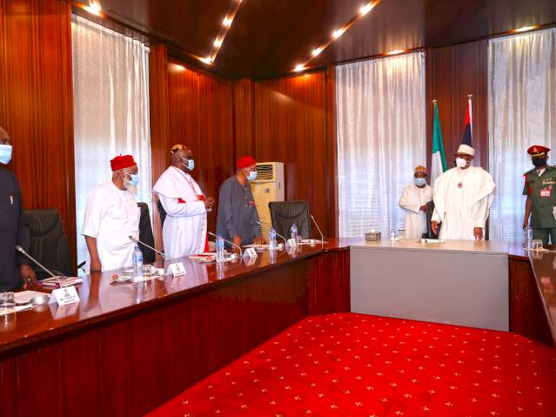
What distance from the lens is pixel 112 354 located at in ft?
6.45

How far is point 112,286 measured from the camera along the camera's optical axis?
2220mm

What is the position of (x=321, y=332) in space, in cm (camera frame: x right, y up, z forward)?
(34, -98, 343)

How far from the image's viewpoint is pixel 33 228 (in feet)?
9.41

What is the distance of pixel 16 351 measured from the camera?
61.6 inches

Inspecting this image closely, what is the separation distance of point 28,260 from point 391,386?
7.39 feet

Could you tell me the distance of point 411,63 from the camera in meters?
6.01

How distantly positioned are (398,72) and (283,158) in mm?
2065

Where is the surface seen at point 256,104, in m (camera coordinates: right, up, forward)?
(-0.35, 1.68, 6.95)

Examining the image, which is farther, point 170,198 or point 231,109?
point 231,109

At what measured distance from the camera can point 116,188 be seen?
9.63ft

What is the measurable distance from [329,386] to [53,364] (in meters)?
1.44

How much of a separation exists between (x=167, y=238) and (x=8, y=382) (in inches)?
94.3

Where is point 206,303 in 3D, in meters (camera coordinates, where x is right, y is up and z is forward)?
(-0.43, -0.57, 2.59)

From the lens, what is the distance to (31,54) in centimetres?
373

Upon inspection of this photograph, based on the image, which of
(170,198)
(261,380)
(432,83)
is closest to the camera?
(261,380)

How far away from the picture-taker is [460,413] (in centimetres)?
212

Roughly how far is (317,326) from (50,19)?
3597mm

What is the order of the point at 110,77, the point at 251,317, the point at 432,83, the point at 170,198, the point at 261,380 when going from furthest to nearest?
the point at 432,83, the point at 110,77, the point at 170,198, the point at 251,317, the point at 261,380

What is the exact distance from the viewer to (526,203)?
15.7ft

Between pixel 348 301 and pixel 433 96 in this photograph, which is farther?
pixel 433 96

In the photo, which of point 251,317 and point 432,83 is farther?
point 432,83

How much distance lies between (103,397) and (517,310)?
9.77 feet
